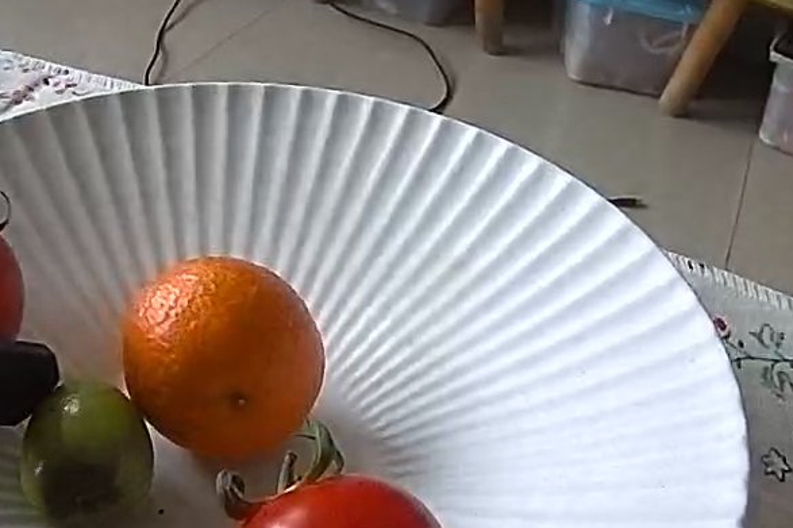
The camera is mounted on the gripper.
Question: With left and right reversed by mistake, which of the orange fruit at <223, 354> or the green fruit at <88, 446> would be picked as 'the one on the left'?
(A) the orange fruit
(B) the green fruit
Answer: (A)

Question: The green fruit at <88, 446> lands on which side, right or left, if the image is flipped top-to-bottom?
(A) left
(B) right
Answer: (A)

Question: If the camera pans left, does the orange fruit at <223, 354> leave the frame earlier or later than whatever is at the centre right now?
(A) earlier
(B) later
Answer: (B)

